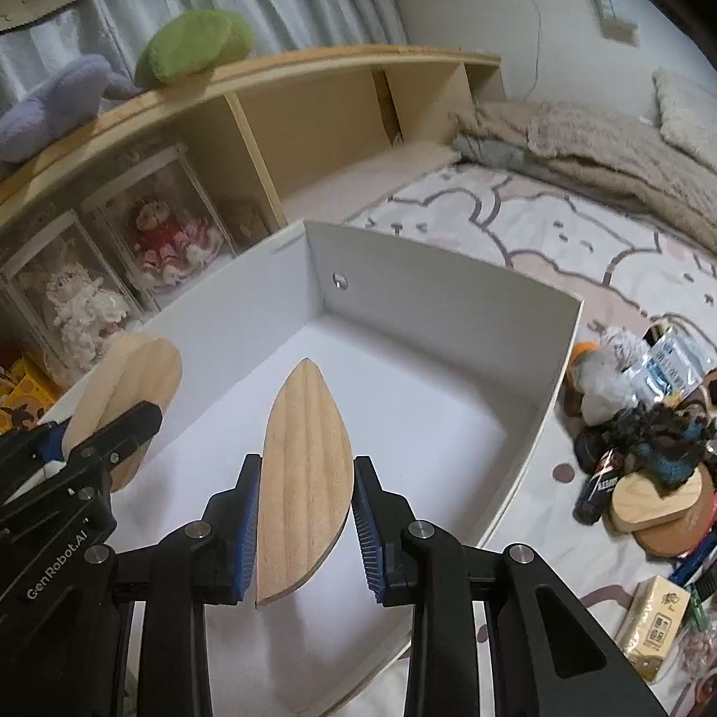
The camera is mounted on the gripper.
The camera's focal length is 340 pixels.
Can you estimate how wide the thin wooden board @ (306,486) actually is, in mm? ~30 millimeters
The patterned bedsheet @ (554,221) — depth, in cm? ~42.3 centimeters
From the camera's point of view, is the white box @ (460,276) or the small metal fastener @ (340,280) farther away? the small metal fastener
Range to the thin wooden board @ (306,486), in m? ~0.106 meters
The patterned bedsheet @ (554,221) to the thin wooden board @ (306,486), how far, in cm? ~60.8 centimeters
